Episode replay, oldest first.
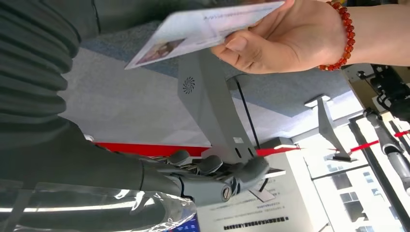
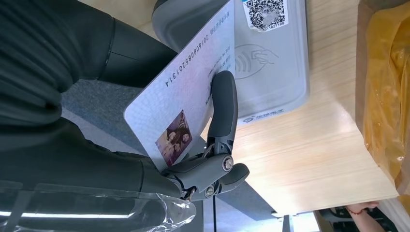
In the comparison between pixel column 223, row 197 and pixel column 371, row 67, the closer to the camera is pixel column 371, row 67.
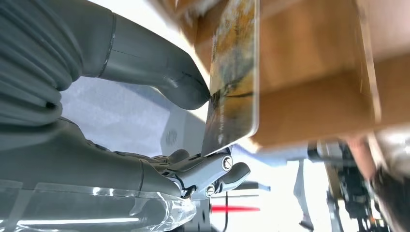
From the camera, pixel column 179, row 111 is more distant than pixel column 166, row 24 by 1.0 m.
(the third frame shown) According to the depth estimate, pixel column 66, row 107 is 2.0 m from the camera.
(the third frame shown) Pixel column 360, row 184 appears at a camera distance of 1.6 m.
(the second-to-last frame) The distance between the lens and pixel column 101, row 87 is 1.2 m.
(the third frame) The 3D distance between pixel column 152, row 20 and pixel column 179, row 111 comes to 1.1 m.
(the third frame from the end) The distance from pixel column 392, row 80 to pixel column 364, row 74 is 0.2 m.
